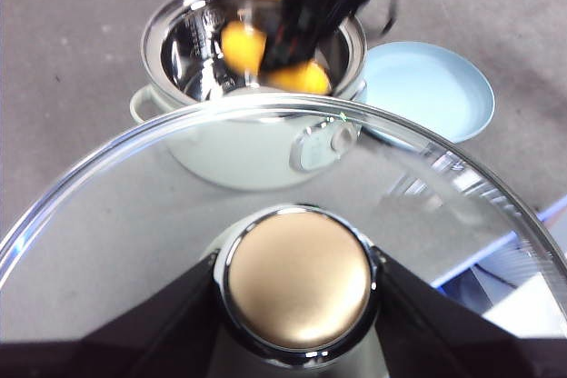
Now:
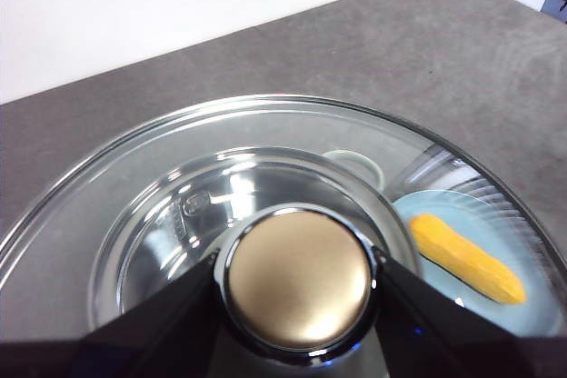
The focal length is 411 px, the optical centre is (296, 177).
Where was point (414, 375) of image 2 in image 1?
on the gripper
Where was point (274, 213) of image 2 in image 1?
moved
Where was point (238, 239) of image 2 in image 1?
moved
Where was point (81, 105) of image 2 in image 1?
out of view
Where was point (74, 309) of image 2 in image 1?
[122, 106]
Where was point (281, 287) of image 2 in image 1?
moved
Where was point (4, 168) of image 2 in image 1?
[65, 16]
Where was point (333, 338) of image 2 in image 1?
moved
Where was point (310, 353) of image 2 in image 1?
moved
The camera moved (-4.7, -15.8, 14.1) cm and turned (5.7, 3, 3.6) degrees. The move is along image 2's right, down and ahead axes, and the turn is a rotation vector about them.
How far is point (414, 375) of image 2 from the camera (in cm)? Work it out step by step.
Match in image 1: it moves with the camera, so can't triangulate
Depth by eye ~ 9.2 cm
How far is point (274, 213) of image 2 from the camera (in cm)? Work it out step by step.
Match in image 1: it moved, so can't triangulate
Depth by eye ~ 11.0 cm
